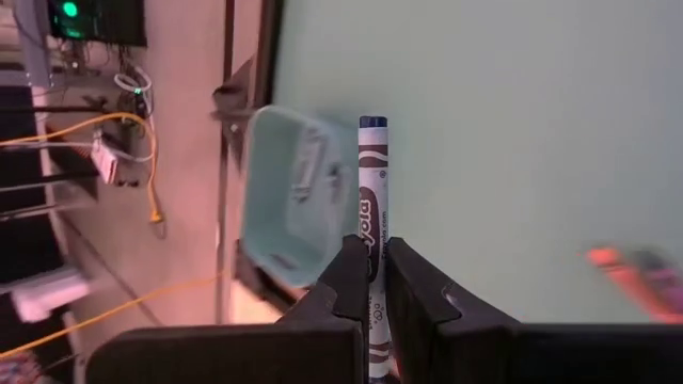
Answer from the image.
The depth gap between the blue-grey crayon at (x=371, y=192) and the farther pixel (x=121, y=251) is 2.900 m.
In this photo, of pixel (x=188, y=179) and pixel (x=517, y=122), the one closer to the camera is pixel (x=517, y=122).
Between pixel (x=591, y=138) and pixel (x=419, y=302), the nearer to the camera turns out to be pixel (x=419, y=302).
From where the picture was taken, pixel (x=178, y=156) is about 2.042 m away.
